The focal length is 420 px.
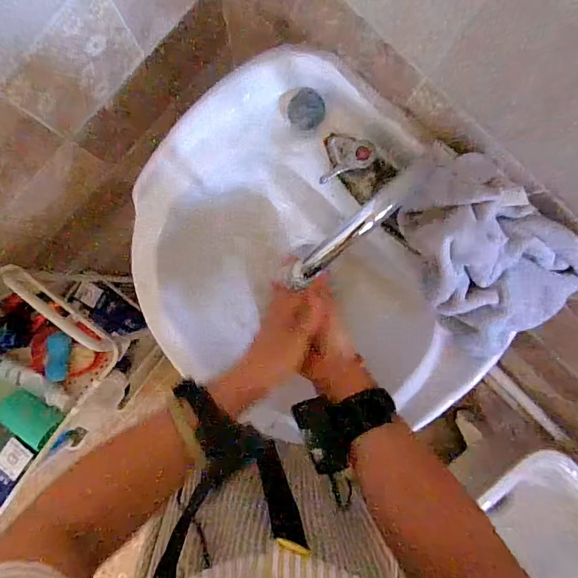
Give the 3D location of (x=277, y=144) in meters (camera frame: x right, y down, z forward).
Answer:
(-0.015, -0.182, 0.530)

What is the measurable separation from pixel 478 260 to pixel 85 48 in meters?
0.483

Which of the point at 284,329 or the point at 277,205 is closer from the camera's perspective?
the point at 284,329

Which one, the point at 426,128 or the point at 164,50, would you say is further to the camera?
the point at 164,50

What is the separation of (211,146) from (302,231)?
161 mm

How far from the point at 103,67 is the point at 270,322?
1.279ft

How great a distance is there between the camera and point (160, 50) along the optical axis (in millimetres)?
578

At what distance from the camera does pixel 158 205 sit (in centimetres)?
53.4

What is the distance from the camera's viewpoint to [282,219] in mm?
568

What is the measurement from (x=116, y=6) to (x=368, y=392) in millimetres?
497

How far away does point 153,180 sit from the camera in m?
0.519

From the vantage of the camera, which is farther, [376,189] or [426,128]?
[376,189]

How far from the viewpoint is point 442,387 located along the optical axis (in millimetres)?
545

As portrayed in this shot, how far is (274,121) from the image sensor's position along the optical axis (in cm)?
51.9

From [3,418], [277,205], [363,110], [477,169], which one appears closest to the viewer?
[477,169]

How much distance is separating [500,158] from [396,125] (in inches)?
4.46

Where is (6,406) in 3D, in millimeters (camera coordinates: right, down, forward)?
(-468, 195, 648)

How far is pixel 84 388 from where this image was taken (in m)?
0.674

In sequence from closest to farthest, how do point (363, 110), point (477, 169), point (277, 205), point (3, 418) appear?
point (477, 169)
point (363, 110)
point (277, 205)
point (3, 418)

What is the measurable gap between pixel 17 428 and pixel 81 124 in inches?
19.32

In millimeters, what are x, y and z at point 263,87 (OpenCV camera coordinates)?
(-32, -239, 501)

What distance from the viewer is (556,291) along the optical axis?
0.460 metres

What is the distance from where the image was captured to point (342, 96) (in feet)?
1.613
